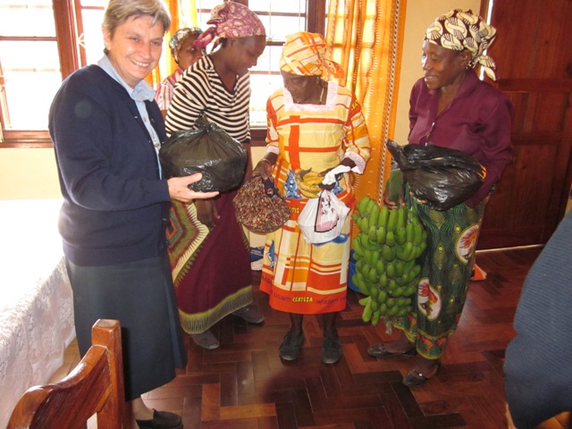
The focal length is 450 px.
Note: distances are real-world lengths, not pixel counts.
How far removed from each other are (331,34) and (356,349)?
7.11 feet

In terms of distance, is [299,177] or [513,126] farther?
[513,126]

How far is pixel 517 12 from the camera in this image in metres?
3.40

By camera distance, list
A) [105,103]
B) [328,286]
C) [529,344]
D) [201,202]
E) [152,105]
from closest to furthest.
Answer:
[529,344], [105,103], [152,105], [201,202], [328,286]

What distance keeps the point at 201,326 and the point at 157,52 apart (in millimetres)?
1594

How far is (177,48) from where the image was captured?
2.83 m

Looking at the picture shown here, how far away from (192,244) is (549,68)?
10.4 ft

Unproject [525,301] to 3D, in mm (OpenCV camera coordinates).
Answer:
(457, 166, 855)

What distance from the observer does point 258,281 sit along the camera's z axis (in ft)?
11.5

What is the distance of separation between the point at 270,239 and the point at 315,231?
34cm

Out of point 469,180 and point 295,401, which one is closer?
point 469,180

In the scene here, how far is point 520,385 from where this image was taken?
892 millimetres

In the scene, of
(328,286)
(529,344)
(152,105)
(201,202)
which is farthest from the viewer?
(328,286)

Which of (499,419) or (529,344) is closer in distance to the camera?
(529,344)

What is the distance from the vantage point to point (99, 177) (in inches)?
51.9

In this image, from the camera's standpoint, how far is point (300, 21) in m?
3.52

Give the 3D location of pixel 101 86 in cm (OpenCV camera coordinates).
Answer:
(-56, -39, 137)

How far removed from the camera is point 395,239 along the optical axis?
208 centimetres

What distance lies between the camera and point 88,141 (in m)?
1.31

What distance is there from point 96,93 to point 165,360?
100cm

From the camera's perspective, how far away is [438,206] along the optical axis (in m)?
1.92

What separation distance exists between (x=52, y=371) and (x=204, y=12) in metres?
2.69

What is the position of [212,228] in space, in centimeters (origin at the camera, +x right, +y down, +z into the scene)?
(-39, 7, 235)
